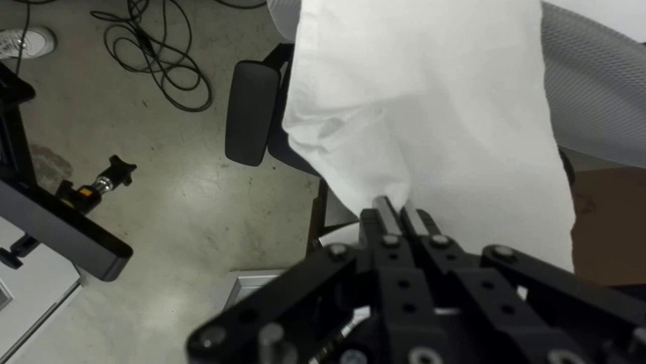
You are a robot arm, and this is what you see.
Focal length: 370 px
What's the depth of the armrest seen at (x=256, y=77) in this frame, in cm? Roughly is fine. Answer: Around 75 centimeters.
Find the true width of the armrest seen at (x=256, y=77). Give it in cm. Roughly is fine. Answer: Around 10 centimeters.
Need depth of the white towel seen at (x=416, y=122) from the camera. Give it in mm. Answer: Around 190 millimeters.
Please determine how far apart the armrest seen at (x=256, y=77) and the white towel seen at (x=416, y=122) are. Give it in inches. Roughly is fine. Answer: Around 24 inches.
